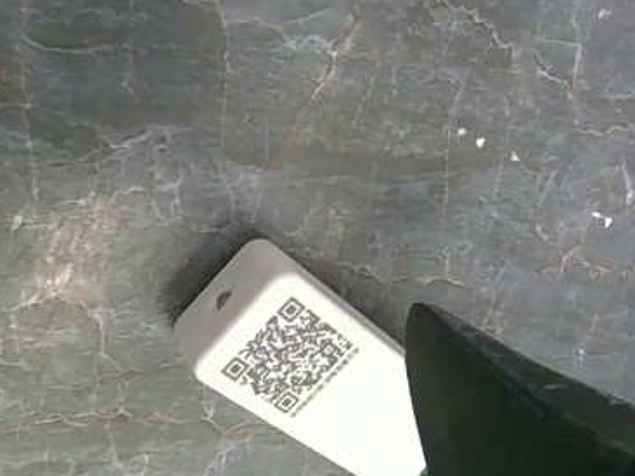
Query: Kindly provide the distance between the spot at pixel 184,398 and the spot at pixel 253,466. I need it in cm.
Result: They're about 3.8 centimetres apart.
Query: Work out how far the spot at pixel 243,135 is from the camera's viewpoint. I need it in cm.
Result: The spot at pixel 243,135 sits about 17.6 centimetres away.
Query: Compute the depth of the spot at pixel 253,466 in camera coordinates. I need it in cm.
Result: Estimated at 22.7 centimetres.
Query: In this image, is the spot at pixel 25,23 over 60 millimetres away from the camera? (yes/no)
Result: yes
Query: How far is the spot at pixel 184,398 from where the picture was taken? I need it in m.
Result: The camera is 0.204 metres from the spot at pixel 184,398.
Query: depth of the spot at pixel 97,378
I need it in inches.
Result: The spot at pixel 97,378 sits about 7.4 inches away.
